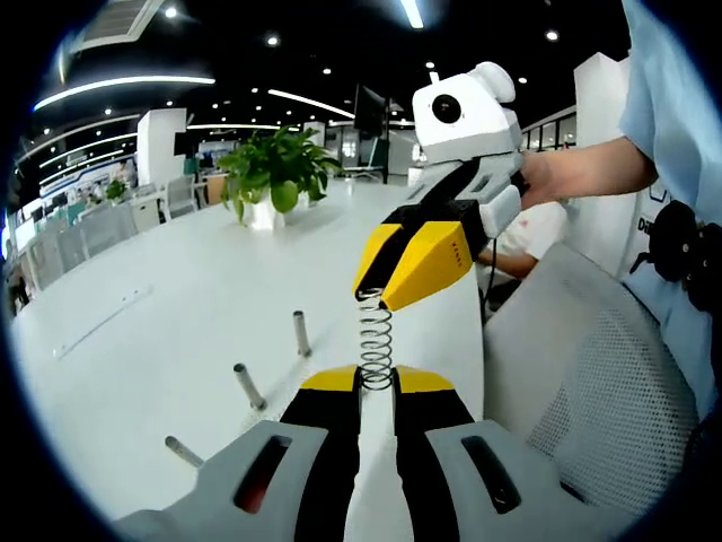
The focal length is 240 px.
pixel (404, 112) depth (from camera) ... 516cm
pixel (260, 110) depth (from camera) ... 474cm
pixel (408, 286) depth (from camera) ... 10cm
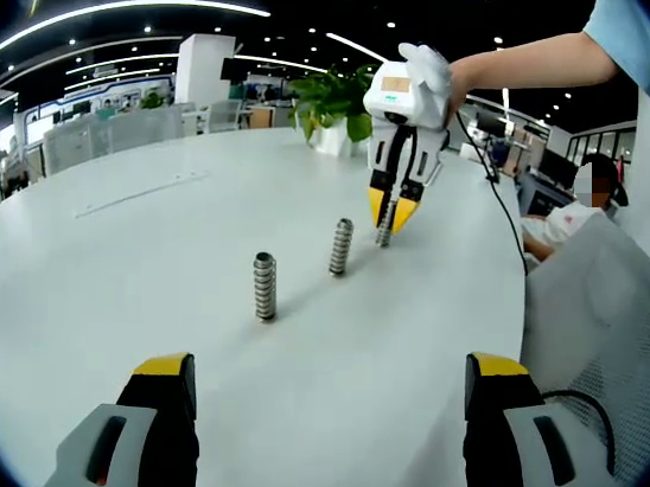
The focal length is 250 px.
pixel (429, 372) depth (from camera) ... 16cm
pixel (473, 286) depth (from camera) ... 26cm
the springs at (339, 247) depth (from camera) ... 23cm
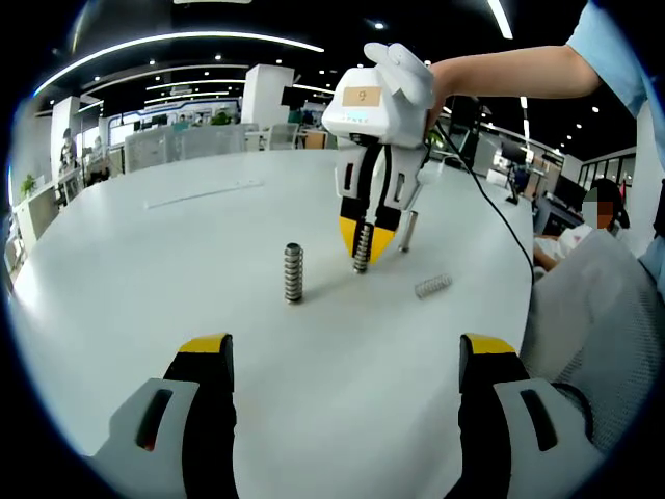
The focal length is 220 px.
the bare metal pin at (407, 232) depth (from camera) ... 29cm
pixel (364, 281) depth (from camera) ... 24cm
the loose spring at (433, 284) depth (from camera) ... 23cm
